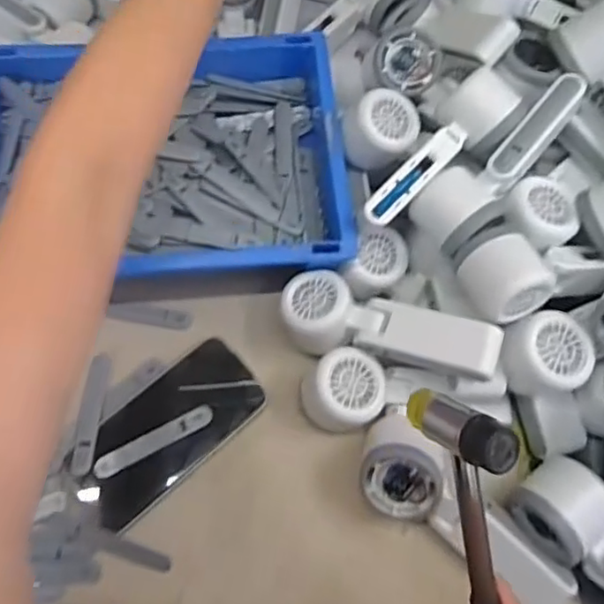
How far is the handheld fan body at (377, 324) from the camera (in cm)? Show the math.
Edge pixels: (280, 303), (499, 357)
Actual span across the view ~ 17.6 cm
Span in the image = sqrt((499 - 280)**2 + (357 - 303)**2) = 226 px
Focal length ~ 610 px
Distance from the camera = focal length * actual span / span in the image = 610 * 17.6 / 226 = 47.5 cm
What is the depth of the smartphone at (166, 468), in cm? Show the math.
Edge pixels: (99, 518), (257, 381)
Actual span across the view ~ 16.6 cm
Span in the image = sqrt((257 - 99)**2 + (518 - 381)**2) = 209 px
Distance from the camera = focal length * actual span / span in the image = 610 * 16.6 / 209 = 48.4 cm
